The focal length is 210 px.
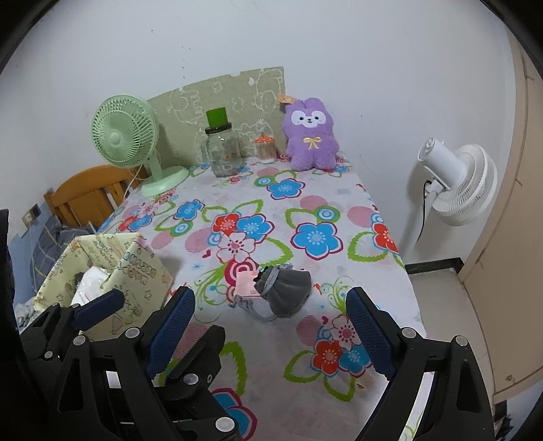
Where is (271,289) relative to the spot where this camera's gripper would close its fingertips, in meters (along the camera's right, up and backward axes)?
(0.000, -0.023, -0.085)

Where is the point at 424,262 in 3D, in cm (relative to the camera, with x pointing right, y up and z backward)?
(87.5, -17.1, -93.9)

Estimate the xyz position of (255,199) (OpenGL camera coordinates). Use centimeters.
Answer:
(-2.9, 6.9, -43.2)

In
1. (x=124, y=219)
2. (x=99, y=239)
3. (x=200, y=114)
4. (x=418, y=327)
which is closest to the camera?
(x=418, y=327)

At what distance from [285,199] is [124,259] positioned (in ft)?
1.022

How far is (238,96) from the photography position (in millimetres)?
521

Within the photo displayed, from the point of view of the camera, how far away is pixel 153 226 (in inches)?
16.42

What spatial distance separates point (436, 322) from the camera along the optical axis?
0.762 m

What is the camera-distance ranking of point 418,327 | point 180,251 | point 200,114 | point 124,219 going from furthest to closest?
point 200,114
point 124,219
point 180,251
point 418,327

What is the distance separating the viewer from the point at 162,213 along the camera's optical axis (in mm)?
452

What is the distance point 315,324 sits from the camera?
0.214m

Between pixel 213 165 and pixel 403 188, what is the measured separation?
2.201ft

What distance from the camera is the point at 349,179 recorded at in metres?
0.450

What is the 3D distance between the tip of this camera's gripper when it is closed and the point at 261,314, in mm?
121

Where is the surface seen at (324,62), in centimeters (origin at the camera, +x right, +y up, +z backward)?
(15.5, 48.3, -43.1)

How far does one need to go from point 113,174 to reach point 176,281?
0.695m

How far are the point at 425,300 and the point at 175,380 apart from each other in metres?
1.250

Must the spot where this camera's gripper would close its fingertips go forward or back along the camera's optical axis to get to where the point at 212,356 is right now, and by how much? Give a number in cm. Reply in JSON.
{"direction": "back", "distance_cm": 3.6}

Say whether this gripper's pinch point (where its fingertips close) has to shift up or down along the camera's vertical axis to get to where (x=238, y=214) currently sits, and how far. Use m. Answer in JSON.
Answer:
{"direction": "up", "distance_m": 0.071}

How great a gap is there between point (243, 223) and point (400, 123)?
59.6 cm

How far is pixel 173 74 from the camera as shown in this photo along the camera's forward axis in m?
0.461

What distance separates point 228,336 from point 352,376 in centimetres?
14.3

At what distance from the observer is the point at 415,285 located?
956 millimetres

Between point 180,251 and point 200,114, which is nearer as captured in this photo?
point 180,251

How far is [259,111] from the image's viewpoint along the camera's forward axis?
55.0cm

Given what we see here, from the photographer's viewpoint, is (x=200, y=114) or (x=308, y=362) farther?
(x=200, y=114)

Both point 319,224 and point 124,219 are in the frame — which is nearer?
point 319,224
